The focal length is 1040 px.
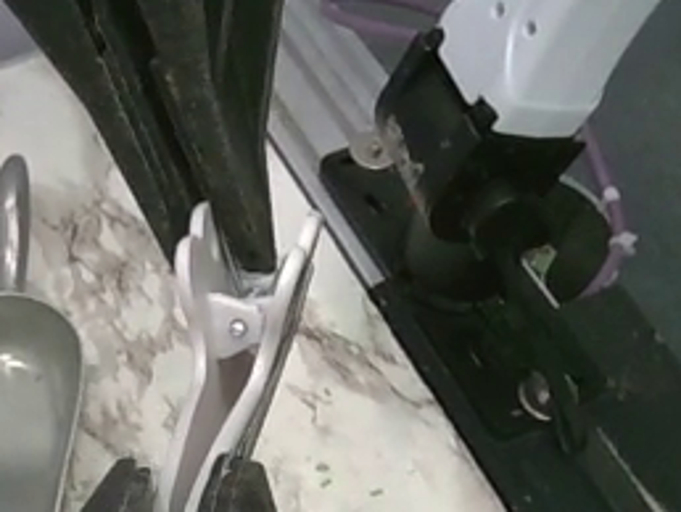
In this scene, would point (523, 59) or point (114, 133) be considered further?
point (523, 59)

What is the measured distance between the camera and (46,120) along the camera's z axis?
24.54 inches

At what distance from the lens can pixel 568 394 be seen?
1.730ft

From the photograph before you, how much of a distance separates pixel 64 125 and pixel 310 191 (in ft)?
0.51

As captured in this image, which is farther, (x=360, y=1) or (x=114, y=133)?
(x=360, y=1)

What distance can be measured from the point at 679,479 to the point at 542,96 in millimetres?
214

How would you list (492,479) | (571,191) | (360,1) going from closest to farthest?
(492,479) → (571,191) → (360,1)

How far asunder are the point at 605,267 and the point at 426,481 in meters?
0.17

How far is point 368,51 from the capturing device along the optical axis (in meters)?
0.69

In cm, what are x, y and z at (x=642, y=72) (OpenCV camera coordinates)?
(19.1, -11.5, 69.7)

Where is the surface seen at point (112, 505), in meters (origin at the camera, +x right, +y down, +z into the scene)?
(-0.027, 0.030, 0.119)

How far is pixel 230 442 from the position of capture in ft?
0.52

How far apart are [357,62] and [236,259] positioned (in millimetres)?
497

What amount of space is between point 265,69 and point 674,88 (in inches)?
20.77

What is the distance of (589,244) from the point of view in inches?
24.05

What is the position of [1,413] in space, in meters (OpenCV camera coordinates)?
(-0.171, 0.079, 0.503)

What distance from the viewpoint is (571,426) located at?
0.53 m

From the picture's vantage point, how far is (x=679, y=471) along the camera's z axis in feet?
1.74

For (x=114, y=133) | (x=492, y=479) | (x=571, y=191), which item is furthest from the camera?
(x=571, y=191)

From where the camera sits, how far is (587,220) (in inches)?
24.47

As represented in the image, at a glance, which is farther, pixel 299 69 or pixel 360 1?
pixel 360 1

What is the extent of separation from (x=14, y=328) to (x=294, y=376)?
0.478 ft

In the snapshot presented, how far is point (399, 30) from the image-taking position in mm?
701
